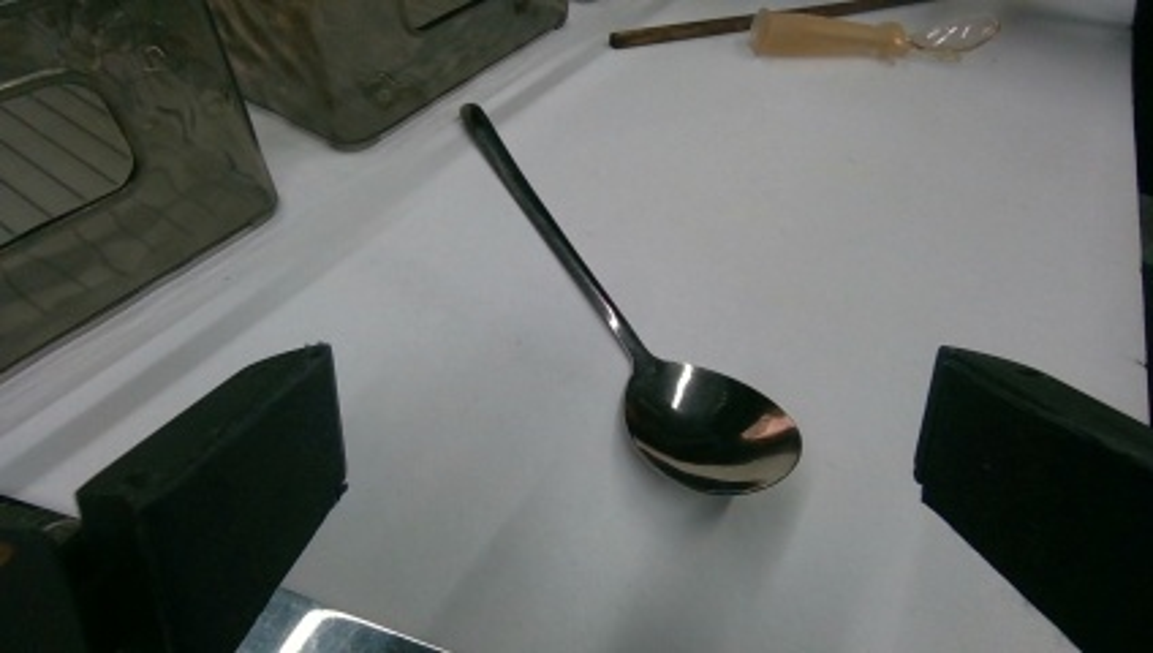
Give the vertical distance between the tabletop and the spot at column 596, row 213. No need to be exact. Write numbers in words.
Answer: Zero centimetres.
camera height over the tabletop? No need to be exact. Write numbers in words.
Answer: Fourteen centimetres.
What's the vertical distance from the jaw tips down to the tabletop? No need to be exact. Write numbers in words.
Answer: Five centimetres.
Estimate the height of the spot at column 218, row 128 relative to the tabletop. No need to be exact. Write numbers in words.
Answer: Four centimetres.
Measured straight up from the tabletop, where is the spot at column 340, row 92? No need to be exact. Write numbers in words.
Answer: Two centimetres.
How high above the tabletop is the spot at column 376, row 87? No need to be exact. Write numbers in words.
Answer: Two centimetres.
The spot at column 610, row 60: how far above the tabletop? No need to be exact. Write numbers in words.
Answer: Zero centimetres.
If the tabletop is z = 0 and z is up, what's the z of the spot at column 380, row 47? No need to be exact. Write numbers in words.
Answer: Three centimetres.
